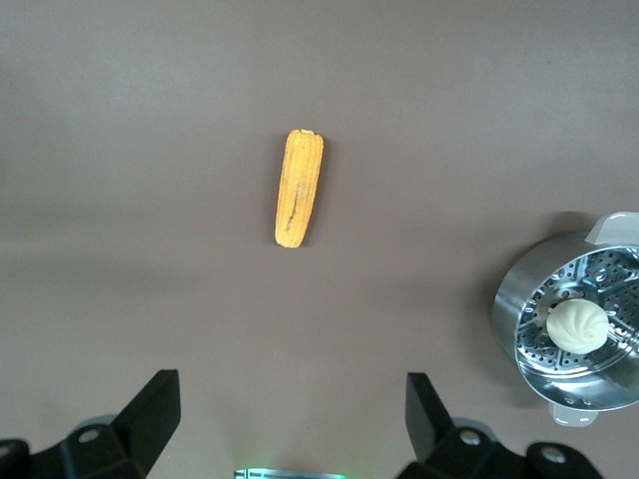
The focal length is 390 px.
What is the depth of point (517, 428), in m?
0.633
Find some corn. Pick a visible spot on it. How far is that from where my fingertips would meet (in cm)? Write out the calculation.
Where the fingertips would meet: pixel (296, 381), depth ≈ 16.4 cm
Corn: pixel (299, 187), depth ≈ 49.2 cm
Forward = object depth - fingertip depth = 49.2 - 16.4 = 32.8 cm
Right of the fingertips ≈ -1.8 cm
Down from the fingertips ≈ -12.8 cm
Total distance = √(forward² + right² + down²) = √(32.8² + (-1.8)² + (-12.8)²) = 35.3 cm
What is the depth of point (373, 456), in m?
0.656
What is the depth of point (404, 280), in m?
0.568
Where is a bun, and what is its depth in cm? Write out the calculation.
Location: (577, 325)
Edges: (577, 298), (577, 354)
Apparent size = 354 - 298 = 56 px
Actual size ≈ 7.9 cm
Depth = focal length · actual size / apparent size = 390 · 7.9 / 56 = 55.0 cm
